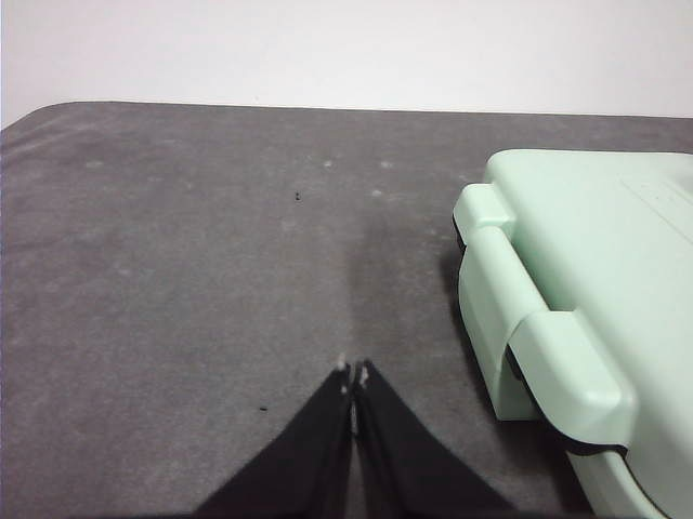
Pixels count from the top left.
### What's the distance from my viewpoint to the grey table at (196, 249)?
about 0.373 metres

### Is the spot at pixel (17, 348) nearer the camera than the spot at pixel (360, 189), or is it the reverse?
the spot at pixel (17, 348)

